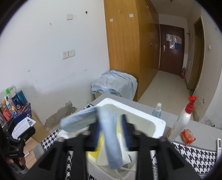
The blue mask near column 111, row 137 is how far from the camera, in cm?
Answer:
It's 8.7 cm away.
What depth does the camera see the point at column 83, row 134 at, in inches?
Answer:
2.8 in, roughly.
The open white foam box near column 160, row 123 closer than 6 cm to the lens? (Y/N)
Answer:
N
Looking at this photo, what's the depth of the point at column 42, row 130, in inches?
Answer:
Looks like 28.1 in.
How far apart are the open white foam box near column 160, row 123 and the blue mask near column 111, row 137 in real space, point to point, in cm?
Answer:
That's roughly 12.6 cm.
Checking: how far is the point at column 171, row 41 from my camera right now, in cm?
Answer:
The camera is 228.4 cm from the point at column 171, row 41.
